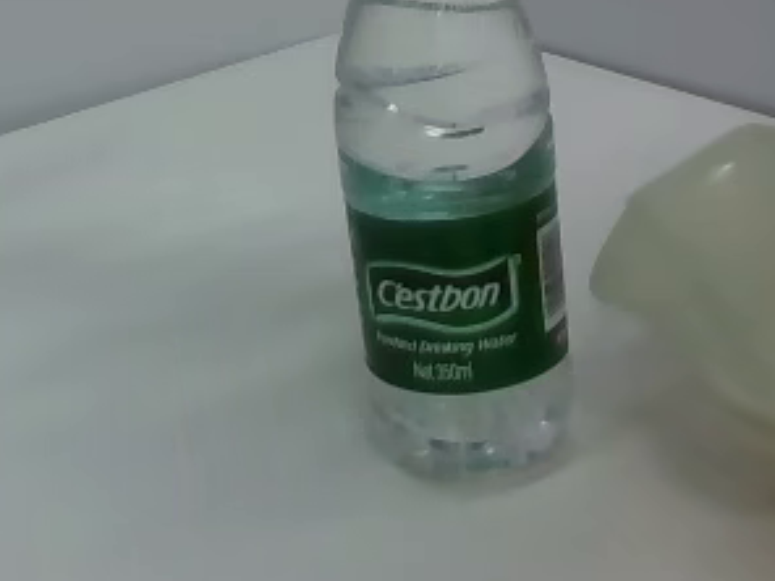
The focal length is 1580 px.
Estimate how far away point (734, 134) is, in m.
0.513
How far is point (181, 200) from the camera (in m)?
0.730
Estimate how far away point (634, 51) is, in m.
0.763
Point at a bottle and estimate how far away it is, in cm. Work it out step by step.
Pixel: (443, 100)
Endpoints: (349, 216), (553, 196)
Apparent size = √((553 - 349)² + (216 - 196)²) = 205 px
Actual size ≈ 5.6 cm
Depth = focal length × actual size / apparent size = 1580 × 5.6 / 205 = 43.2 cm
